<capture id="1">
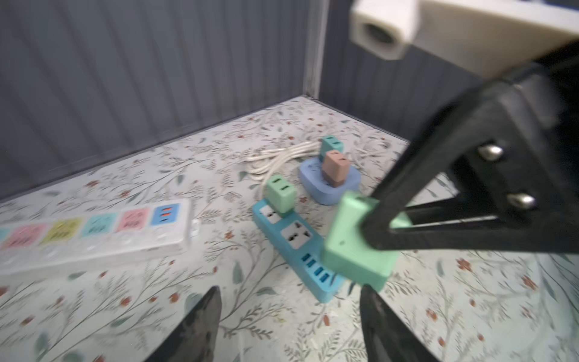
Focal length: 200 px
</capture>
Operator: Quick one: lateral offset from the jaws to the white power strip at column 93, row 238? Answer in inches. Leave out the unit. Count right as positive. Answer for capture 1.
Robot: -10.0
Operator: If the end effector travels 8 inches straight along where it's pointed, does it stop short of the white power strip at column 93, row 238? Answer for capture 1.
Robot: no
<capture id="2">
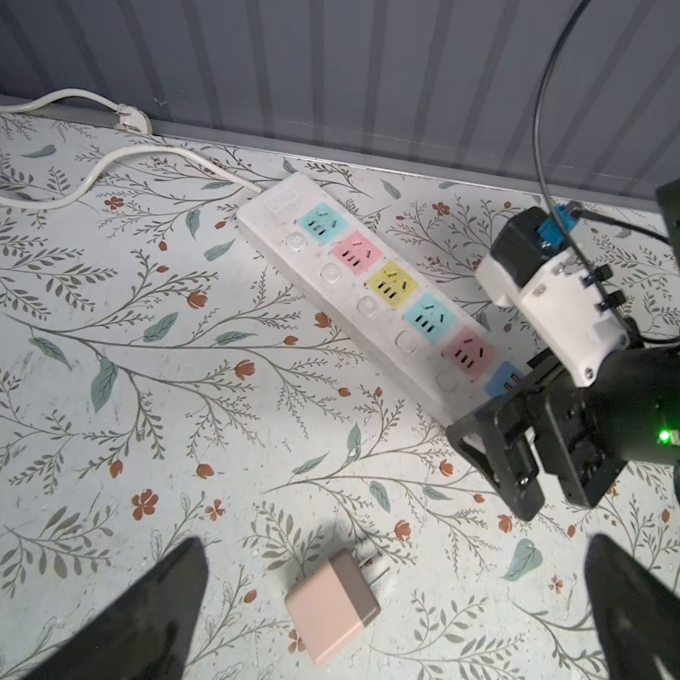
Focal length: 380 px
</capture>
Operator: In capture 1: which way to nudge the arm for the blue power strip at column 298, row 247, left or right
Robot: right
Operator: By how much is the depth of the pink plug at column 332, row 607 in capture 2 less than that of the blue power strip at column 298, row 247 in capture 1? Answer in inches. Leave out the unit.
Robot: 1.8
